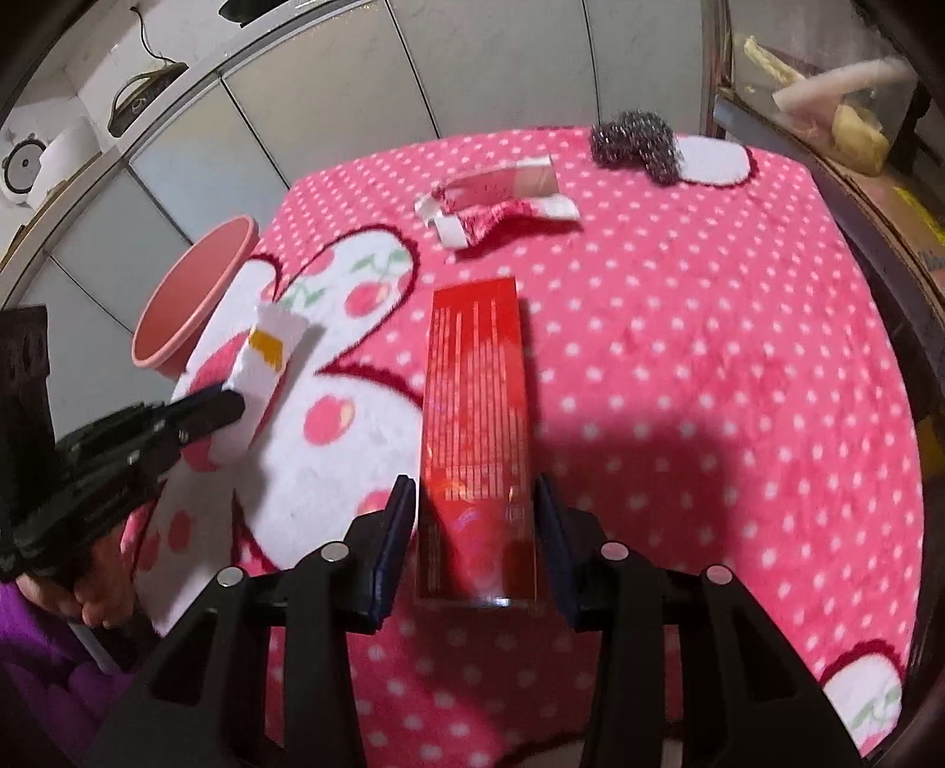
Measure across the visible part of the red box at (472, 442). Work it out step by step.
Real size: about 3.8 cm
Edges: (422, 445), (530, 440)
Apparent size = sqrt((530 - 422)^2 + (445 - 440)^2) = 108 px
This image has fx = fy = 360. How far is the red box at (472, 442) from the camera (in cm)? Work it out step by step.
Distance from the camera = focal length * real size / apparent size = 360 * 3.8 / 108 = 12.7 cm
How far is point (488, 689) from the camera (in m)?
0.102
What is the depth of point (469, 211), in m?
0.192
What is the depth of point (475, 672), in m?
0.108
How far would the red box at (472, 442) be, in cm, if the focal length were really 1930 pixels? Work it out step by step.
Distance from the camera = focal length * real size / apparent size = 1930 * 3.8 / 108 = 67.9 cm
